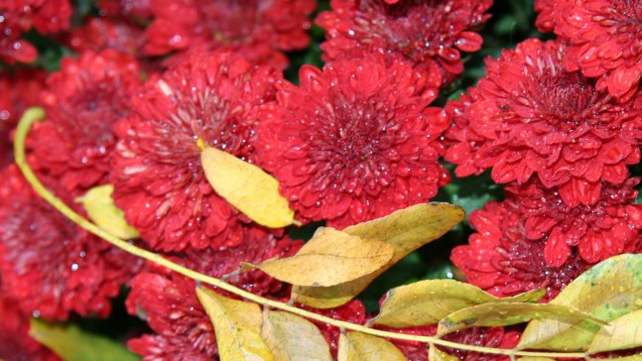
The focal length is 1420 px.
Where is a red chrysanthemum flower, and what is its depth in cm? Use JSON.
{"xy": [549, 126], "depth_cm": 31.6}
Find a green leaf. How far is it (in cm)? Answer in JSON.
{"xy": [83, 348], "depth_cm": 39.9}
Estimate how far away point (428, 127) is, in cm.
33.1
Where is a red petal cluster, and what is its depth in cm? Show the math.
Location: (355, 140)
Edge pixels: (260, 158), (447, 122)
Apparent size = √((447 − 260)² + (158 − 122)²) = 190 px
Real size ≈ 4.4 cm
Distance = focal length × real size / apparent size = 1420 × 4.4 / 190 = 32.9 cm
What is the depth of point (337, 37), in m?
0.35
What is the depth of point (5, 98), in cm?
40.3
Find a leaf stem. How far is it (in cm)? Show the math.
Location: (216, 282)
Edge pixels: (14, 159), (577, 357)
Apparent size = √((577 − 14)² + (357 − 159)²) = 597 px
Real size ≈ 14.9 cm
Distance = focal length × real size / apparent size = 1420 × 14.9 / 597 = 35.4 cm
